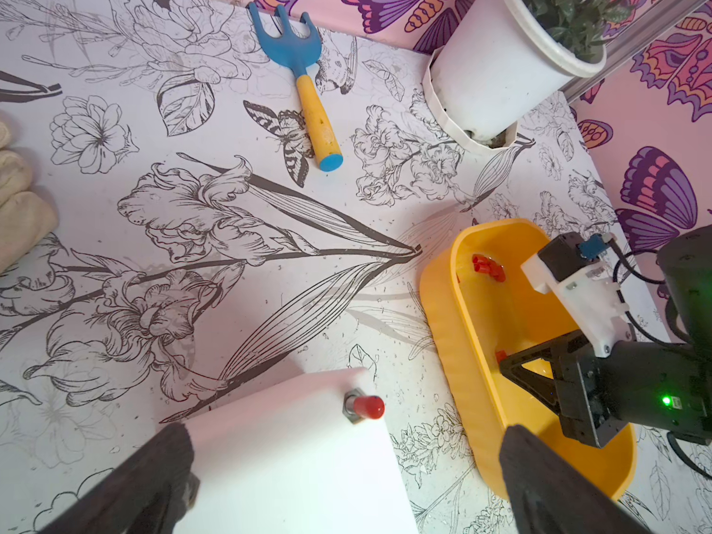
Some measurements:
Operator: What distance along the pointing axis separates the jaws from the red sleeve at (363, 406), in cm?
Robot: 3.8 cm
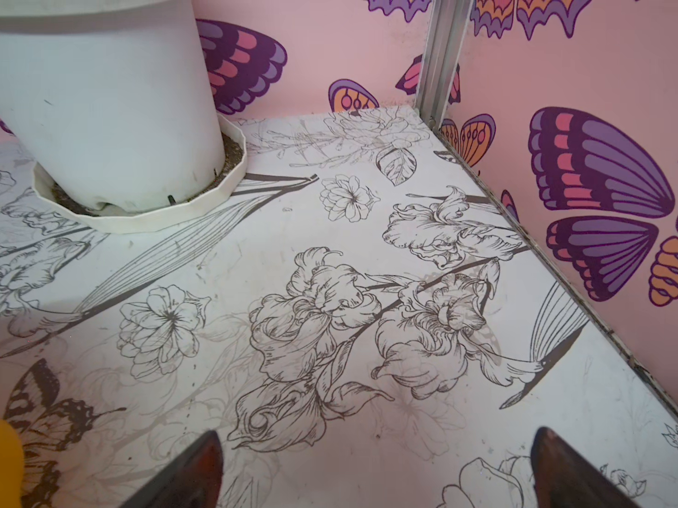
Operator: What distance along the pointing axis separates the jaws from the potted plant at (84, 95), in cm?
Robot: 14.9 cm
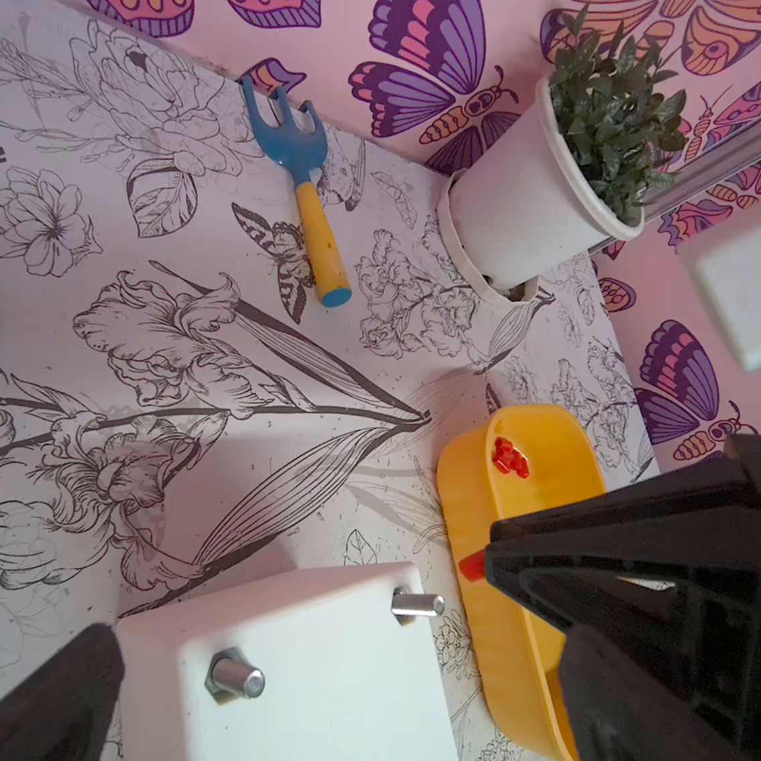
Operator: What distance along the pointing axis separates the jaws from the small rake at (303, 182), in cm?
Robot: 35.1 cm
